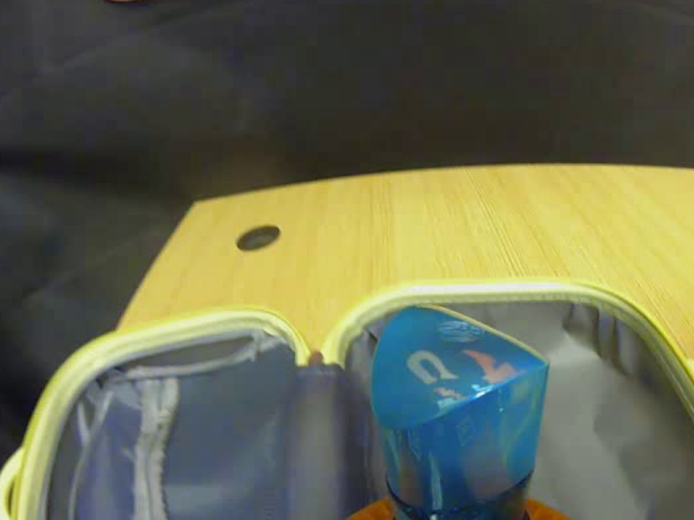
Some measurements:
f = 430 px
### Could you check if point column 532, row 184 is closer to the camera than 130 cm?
Yes

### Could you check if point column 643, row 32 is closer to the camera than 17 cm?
No

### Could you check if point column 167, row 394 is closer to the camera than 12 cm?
No

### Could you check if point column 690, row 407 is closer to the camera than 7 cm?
No

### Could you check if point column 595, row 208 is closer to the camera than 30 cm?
No

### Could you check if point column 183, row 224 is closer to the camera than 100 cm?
Yes

